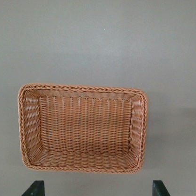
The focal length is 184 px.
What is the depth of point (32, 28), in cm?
49.3
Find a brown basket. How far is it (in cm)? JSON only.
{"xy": [82, 128], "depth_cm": 54.6}
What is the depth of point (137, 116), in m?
0.514
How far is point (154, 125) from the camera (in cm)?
55.2
